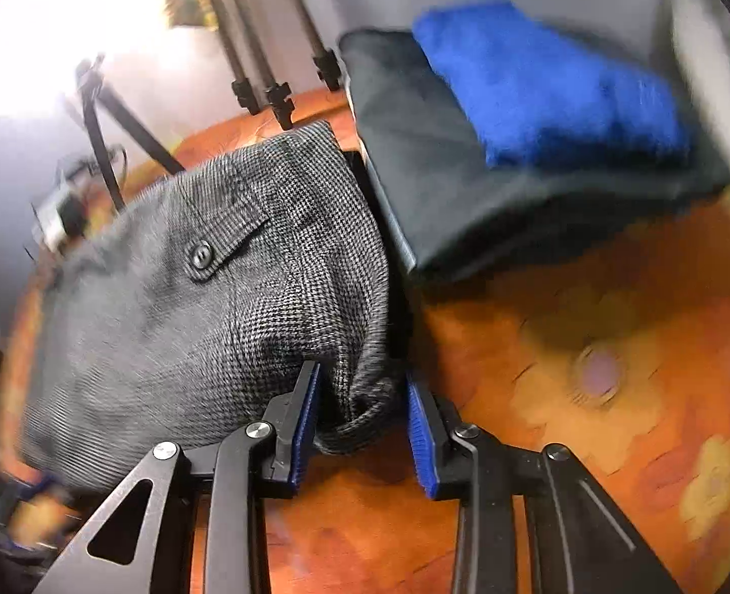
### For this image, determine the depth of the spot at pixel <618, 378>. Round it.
5 in

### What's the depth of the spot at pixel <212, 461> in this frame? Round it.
3 in

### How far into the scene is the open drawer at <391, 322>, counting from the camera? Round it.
Not in this picture

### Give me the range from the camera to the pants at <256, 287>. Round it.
6 in

